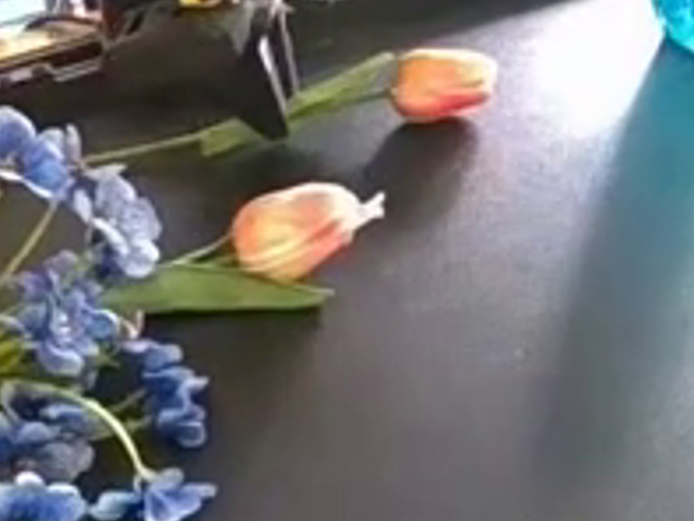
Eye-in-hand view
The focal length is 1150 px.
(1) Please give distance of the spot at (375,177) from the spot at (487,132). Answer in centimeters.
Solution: 6.0
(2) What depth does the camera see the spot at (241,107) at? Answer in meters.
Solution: 0.523
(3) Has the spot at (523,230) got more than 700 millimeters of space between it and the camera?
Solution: Nope.
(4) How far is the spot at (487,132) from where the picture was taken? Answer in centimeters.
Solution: 55.3
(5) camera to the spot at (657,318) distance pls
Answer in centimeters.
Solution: 40.7
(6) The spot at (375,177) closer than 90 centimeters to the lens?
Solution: Yep.
